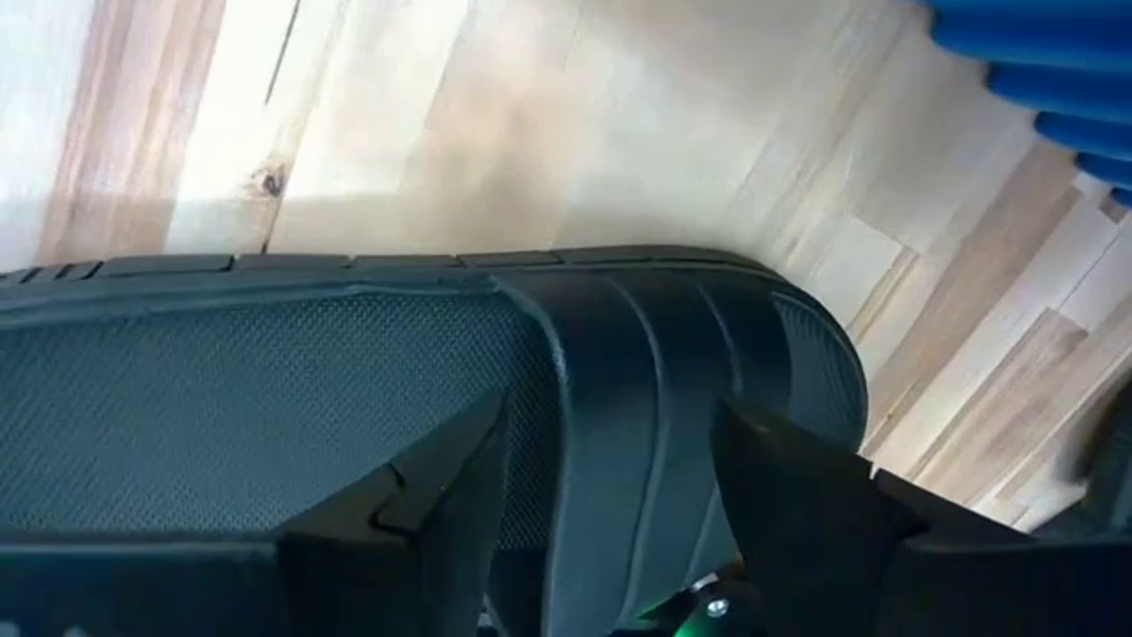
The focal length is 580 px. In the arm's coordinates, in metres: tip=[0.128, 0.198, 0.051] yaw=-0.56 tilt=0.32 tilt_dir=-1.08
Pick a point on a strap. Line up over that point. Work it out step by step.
Strap: at (639, 383)
Where the gripper would land: (611, 402)
Error right in the image: about 0.007 m
Error up in the image: about 0.000 m
Image right, in the arm's axes = (cos(yaw), sin(yaw)) = (cos(-0.56), sin(-0.56)) = (0.847, -0.531)
Image up, in the arm's axes = (-sin(yaw), cos(yaw)) = (0.531, 0.847)
Move = error right * image right + error up * image up = 0.007 * (0.847, -0.531) + 0.000 * (0.531, 0.847) = (0.006, -0.004) m
New position = tip + move = (0.128, 0.198) + (0.006, -0.004) = (0.134, 0.194) m
Distance to move = sqrt(0.006^2 + (-0.004)^2) = 0.007 m
Already lined up (within 0.02 m)? 0.007 < 0.02, so yes
